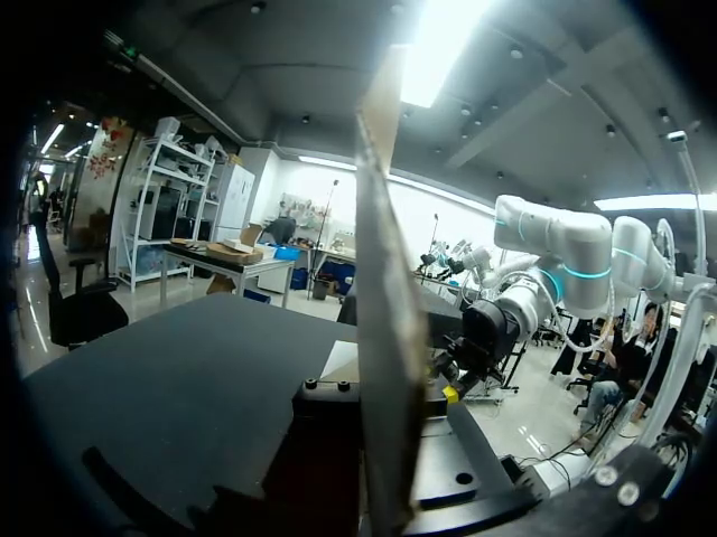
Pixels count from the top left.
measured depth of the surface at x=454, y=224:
494.4 cm
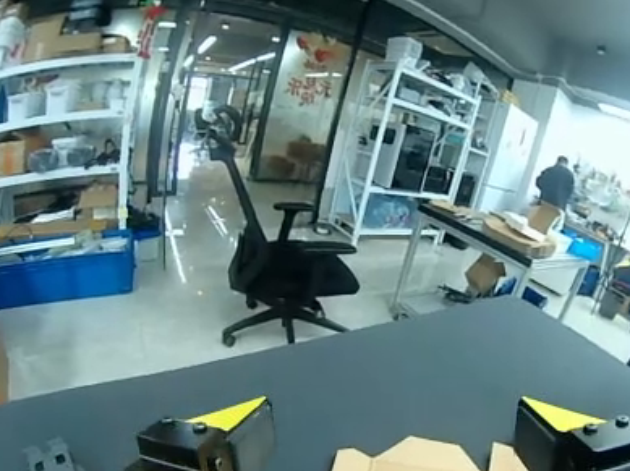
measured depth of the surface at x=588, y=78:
301.0 cm
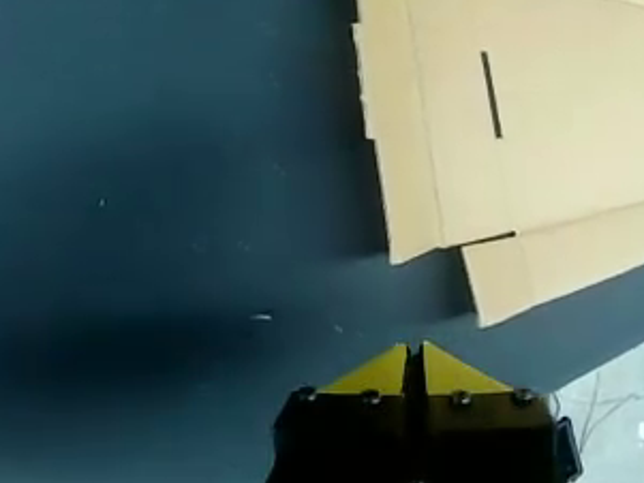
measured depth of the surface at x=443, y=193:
19.5 cm
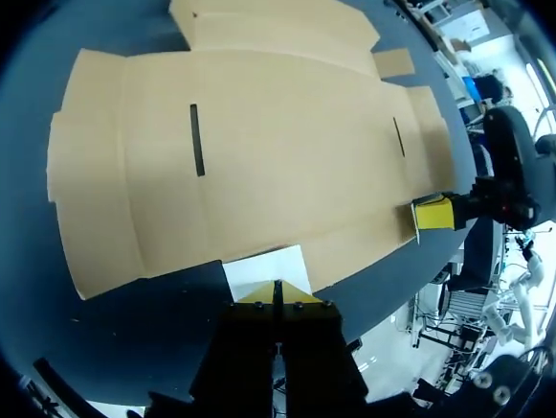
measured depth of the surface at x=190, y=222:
9.8 cm
